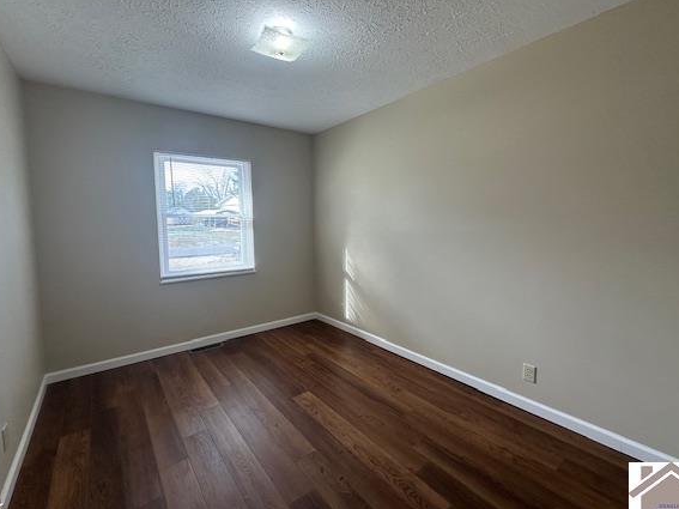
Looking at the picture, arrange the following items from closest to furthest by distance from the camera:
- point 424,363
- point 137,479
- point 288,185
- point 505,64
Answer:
1. point 137,479
2. point 505,64
3. point 424,363
4. point 288,185

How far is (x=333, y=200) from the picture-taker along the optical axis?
12.1 ft

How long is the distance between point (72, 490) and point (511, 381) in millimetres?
2677

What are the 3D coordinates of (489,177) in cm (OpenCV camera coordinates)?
(109, -57, 225)

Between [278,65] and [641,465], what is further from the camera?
[278,65]

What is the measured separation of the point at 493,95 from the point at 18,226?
336 cm

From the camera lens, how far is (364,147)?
323 cm

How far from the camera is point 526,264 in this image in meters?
2.12

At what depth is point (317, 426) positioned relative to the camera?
202 centimetres

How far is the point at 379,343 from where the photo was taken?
3.26 meters

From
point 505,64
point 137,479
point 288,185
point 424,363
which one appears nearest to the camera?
point 137,479

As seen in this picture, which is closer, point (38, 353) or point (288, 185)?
point (38, 353)

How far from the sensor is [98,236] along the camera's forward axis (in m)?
2.62

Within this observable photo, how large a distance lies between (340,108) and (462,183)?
1.45 metres

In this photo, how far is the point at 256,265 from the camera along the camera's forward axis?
358cm

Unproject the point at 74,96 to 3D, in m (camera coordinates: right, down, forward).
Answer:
(-2.19, -1.31, 2.42)

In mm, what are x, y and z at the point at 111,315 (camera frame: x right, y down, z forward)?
(-2052, 544, 2726)

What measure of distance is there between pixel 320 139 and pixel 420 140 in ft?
5.12

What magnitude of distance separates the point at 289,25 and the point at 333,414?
248cm

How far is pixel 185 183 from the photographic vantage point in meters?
3.04

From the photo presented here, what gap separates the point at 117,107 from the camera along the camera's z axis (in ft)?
8.55

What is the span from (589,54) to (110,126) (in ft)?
11.6
